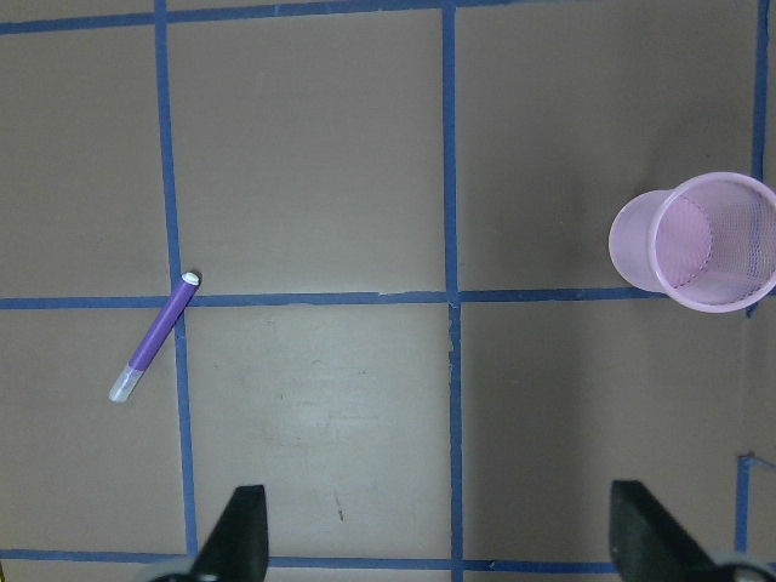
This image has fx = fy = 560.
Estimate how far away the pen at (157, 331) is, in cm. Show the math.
Real size: about 13.7 cm
Opposite edges: (114, 401), (194, 273)
Apparent size = sqrt((194 - 114)^2 + (401 - 273)^2) = 151 px
Depth = focal length * real size / apparent size = 560 * 13.7 / 151 = 50.8 cm
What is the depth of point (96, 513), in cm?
51.7
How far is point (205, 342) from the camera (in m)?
0.493
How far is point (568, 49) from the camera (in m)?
0.448
